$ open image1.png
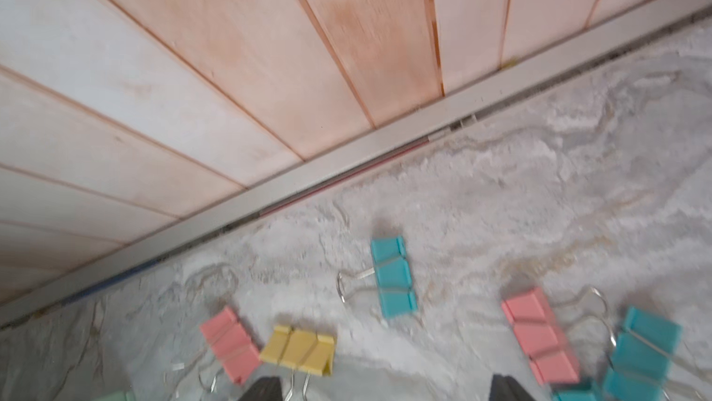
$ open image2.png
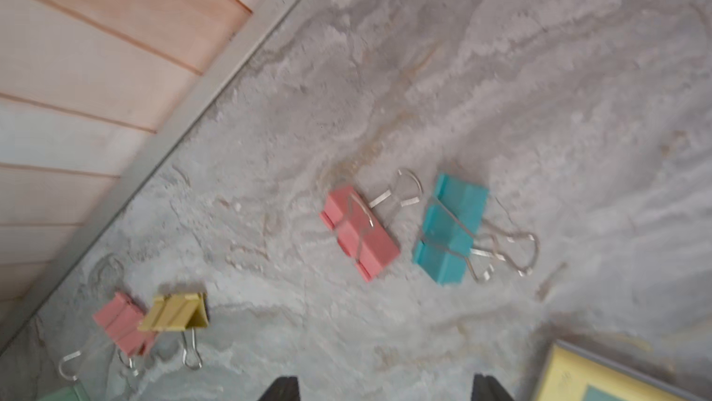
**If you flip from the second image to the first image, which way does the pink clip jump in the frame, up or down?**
down

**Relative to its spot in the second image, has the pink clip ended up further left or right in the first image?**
right

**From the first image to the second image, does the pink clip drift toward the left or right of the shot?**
left

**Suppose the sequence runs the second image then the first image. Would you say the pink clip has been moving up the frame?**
no

